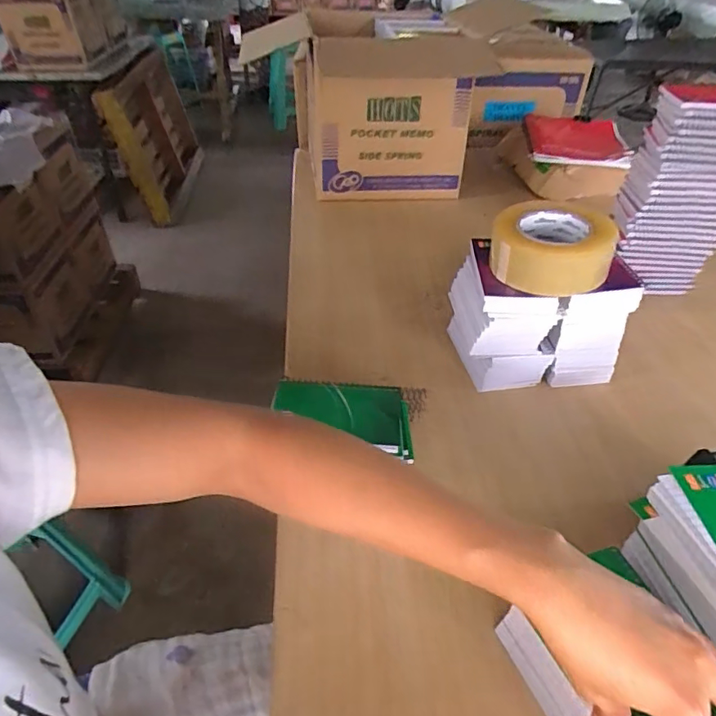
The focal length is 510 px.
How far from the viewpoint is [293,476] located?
322 mm

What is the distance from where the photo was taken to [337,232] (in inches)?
38.70

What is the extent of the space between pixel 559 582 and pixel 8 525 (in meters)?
0.287

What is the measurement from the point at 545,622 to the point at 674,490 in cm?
16.7

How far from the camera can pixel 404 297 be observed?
0.782m

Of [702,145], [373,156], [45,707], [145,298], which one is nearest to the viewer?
[45,707]

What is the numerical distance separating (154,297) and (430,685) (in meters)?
2.569

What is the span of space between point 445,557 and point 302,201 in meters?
0.997

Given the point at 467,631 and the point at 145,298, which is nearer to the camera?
the point at 467,631

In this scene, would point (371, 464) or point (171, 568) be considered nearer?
point (371, 464)

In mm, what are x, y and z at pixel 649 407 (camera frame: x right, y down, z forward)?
(366, 62, 641)

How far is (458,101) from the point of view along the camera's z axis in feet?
3.289

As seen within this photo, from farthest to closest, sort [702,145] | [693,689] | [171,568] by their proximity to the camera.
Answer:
1. [171,568]
2. [702,145]
3. [693,689]

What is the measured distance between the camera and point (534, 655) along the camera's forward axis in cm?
37.7

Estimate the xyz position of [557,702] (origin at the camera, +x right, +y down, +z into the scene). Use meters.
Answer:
(0.141, 0.244, 0.361)

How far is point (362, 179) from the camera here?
1087mm

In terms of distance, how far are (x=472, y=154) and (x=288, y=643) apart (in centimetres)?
128.3

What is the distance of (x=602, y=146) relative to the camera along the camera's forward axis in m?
1.340

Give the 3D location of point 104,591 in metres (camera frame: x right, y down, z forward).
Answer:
(-0.625, 0.574, 1.257)

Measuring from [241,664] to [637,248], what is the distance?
80.3 centimetres

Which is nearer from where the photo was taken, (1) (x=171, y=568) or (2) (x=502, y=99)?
(1) (x=171, y=568)

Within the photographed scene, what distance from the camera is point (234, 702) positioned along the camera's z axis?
1.738 feet

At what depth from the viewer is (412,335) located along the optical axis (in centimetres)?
72.6
